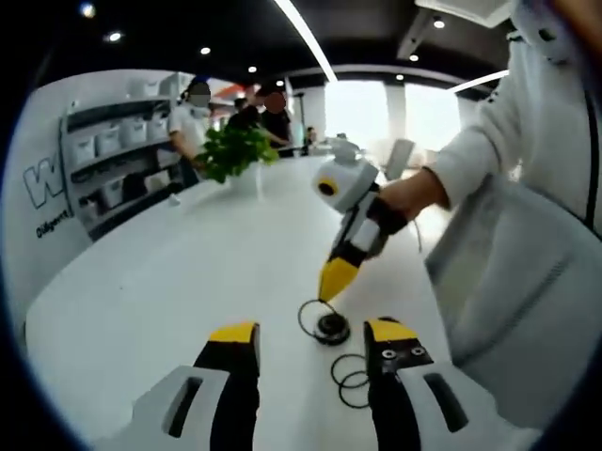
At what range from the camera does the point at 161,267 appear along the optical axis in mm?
359

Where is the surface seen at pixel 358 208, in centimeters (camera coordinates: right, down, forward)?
(6.6, -2.9, 24.9)

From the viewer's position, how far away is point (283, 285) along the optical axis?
0.30 m

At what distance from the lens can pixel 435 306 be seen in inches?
8.88

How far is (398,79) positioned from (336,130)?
223.6 cm

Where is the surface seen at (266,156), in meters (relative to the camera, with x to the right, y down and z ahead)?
(-0.166, -0.305, 0.768)

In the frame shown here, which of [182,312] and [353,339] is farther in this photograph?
[182,312]

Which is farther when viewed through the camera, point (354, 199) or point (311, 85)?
point (311, 85)

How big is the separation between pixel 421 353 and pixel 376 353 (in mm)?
21

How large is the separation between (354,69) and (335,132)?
1.76 metres

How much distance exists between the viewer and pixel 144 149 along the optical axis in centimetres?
173.0

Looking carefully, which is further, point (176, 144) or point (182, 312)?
point (176, 144)

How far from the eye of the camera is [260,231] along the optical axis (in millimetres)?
483

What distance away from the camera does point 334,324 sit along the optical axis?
207 millimetres

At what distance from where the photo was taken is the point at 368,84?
385.0cm

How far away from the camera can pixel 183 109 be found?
115.9 cm

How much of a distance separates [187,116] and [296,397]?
5.767ft
